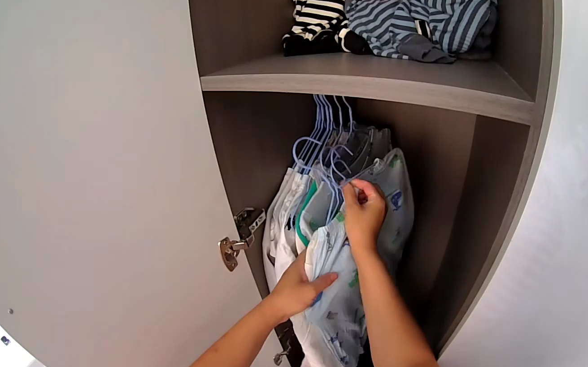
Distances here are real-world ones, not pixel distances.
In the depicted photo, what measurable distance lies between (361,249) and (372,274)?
0.150 feet

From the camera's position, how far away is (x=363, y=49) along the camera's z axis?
1.055ft

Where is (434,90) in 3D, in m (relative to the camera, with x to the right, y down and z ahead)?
(0.097, -0.065, 0.168)

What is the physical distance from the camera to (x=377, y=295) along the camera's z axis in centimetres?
37.2

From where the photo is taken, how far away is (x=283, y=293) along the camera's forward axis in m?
0.376

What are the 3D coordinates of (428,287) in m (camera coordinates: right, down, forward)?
(0.517, 0.417, 0.941)

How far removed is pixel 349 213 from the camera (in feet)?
1.470

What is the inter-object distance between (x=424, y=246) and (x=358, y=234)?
1.905 ft

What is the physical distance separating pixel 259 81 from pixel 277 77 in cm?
2.1

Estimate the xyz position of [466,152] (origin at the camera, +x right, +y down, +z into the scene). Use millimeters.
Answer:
(480, -84, 661)

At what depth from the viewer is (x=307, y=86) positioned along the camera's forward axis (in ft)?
0.735

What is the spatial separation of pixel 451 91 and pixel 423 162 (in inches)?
24.18

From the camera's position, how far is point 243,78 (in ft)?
0.840

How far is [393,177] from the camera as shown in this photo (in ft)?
1.786

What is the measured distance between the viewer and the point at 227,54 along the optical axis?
338mm

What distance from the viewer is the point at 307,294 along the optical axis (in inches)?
14.97

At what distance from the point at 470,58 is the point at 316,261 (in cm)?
38.6

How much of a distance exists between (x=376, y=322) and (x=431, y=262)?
25.81 inches
